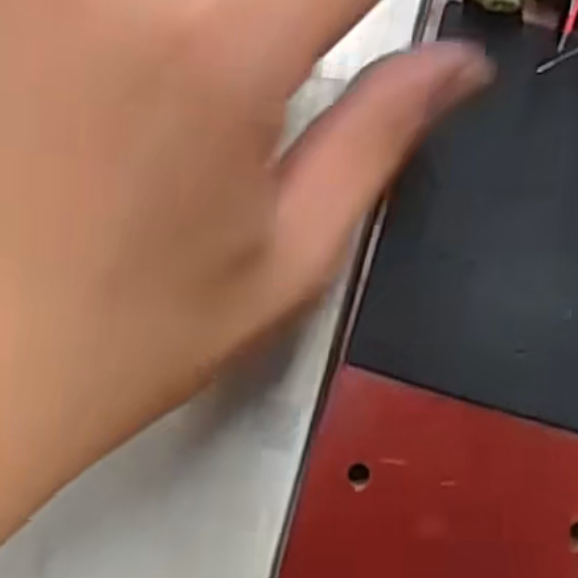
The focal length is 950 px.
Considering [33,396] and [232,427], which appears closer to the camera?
[33,396]

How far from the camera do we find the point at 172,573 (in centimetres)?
26.0

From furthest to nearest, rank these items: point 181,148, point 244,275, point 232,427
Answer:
1. point 232,427
2. point 244,275
3. point 181,148

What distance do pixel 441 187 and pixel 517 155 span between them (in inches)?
0.87

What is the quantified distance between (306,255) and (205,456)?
0.095 m

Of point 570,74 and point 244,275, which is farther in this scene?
point 570,74

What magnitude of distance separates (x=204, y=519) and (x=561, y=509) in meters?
0.097

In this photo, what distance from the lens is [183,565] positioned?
26.0cm

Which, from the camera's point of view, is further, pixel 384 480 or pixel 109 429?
pixel 384 480

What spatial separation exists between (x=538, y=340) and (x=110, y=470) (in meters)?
0.121

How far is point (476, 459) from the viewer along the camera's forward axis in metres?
0.241

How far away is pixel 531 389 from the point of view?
0.803 feet

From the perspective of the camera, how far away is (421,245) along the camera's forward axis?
0.247 m

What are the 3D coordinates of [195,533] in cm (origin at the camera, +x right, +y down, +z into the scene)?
(-2.6, 6.8, 26.1)

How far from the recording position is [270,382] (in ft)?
0.875

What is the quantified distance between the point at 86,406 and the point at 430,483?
0.104m

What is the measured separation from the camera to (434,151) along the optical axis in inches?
9.77

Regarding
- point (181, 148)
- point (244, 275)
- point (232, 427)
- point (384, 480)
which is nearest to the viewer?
point (181, 148)

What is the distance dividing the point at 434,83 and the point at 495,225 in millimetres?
56

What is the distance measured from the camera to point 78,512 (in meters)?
0.260

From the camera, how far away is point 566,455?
0.243 metres

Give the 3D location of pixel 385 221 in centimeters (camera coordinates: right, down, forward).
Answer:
(2.5, -1.7, 24.7)

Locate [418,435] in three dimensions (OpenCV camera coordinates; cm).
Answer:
(3.3, 3.8, 24.2)
